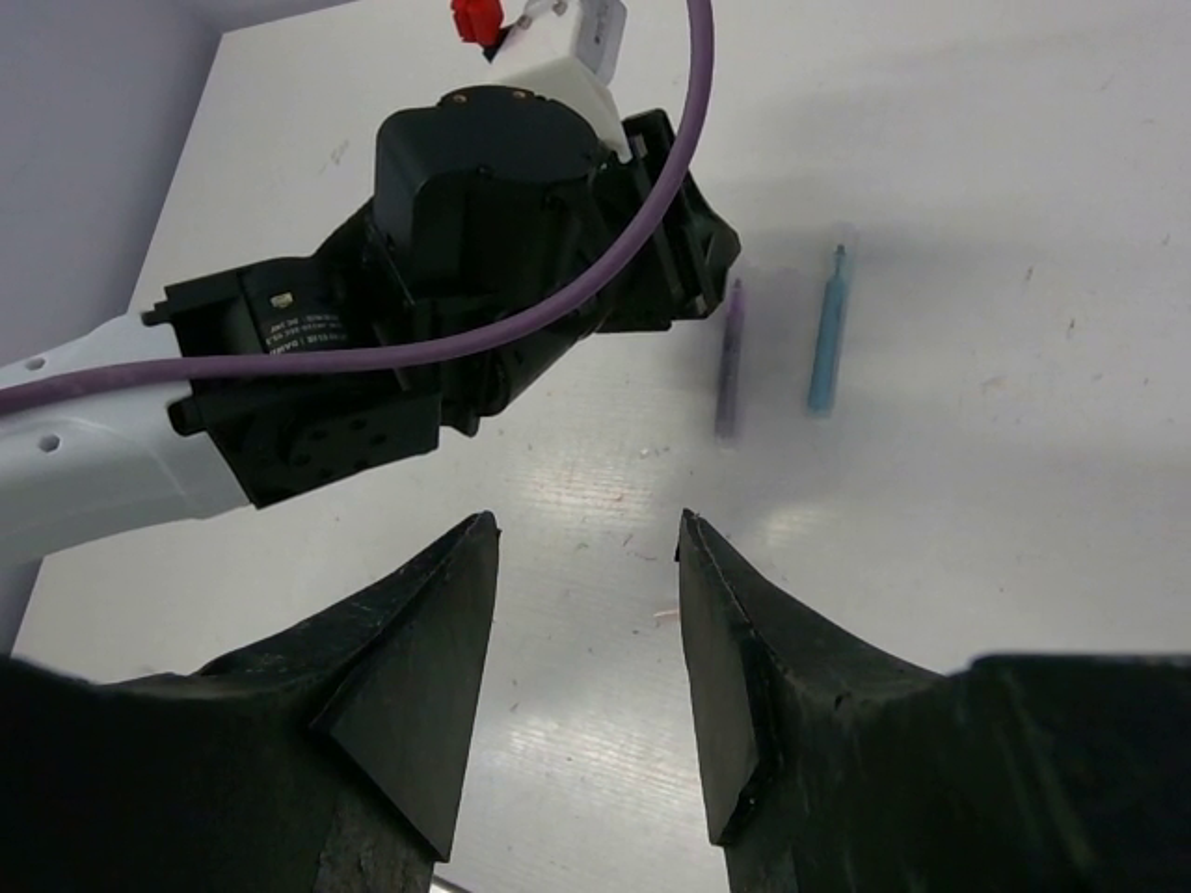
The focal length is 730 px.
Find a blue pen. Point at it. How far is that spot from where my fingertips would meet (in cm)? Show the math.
Where the fingertips would meet: at (584, 534), depth: about 14.9 cm
Blue pen: at (821, 400), depth: about 41.8 cm
Ahead = object depth - fingertip depth = 41.8 - 14.9 = 26.9 cm
Right of the fingertips: about 12.6 cm
Down from the fingertips: about -4.3 cm
Distance = sqrt(ahead^2 + right^2 + down^2) = sqrt(26.9^2 + 12.6^2 + (-4.3)^2) = 30.0 cm
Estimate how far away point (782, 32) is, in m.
0.498
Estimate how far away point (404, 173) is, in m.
0.222
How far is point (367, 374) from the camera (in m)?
0.247
